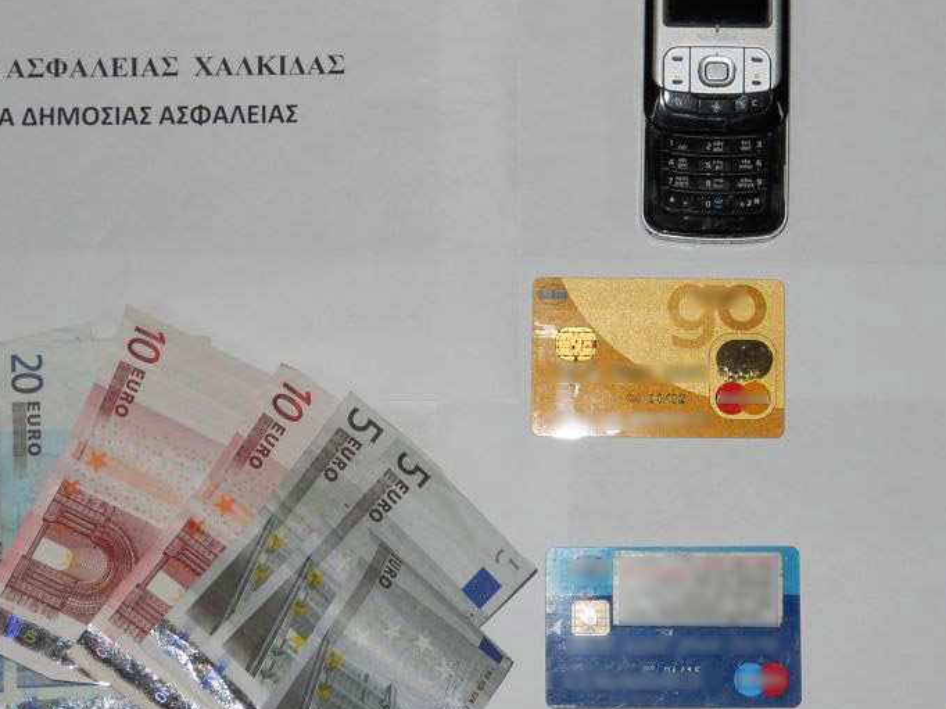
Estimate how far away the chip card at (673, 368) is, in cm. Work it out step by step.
Opposite edges: (530, 357), (785, 357)
Physical span ≈ 8.7 cm
Span in the image = 785 − 530 = 255 px
Focal length ≈ 2210 px
Depth = focal length × physical span ÷ span in the image = 2210 × 8.7 ÷ 255 = 75.4 cm
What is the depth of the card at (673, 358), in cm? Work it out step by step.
Opposite edges: (531, 358), (784, 358)
Physical span ≈ 8.6 cm
Span in the image = 784 − 531 = 253 px
Depth = focal length × physical span ÷ span in the image = 2210 × 8.6 ÷ 253 = 75.1 cm
